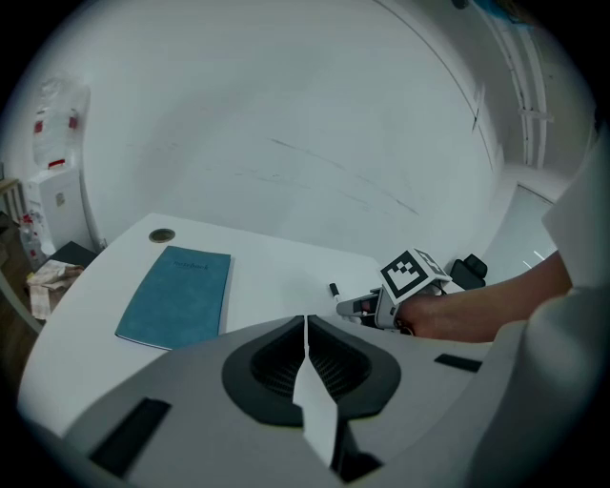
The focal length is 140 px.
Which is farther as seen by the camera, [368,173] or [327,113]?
[368,173]

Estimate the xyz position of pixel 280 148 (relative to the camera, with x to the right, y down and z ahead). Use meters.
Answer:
(-0.096, -0.389, 0.509)

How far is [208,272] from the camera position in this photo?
0.241m

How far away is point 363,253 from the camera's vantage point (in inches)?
34.78

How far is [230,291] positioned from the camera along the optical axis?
0.794 ft

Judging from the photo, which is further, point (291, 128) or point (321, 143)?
point (321, 143)

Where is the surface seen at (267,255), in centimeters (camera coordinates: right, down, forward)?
(-9.9, 2.9, 37.5)

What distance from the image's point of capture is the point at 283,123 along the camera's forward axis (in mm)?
461

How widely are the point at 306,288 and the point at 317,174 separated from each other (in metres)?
0.493

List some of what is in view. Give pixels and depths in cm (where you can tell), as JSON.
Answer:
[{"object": "round metal grommet", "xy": [161, 234]}, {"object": "teal notebook", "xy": [177, 295], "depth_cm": 17.6}]

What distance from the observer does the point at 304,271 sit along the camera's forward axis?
378 mm

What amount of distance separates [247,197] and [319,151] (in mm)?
367

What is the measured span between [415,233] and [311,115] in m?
1.019

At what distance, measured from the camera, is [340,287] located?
37.5 cm

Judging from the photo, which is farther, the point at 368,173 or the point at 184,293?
the point at 368,173

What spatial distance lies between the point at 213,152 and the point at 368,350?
0.694m

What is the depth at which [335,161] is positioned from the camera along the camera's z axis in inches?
22.84

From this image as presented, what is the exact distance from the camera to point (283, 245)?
0.453 metres
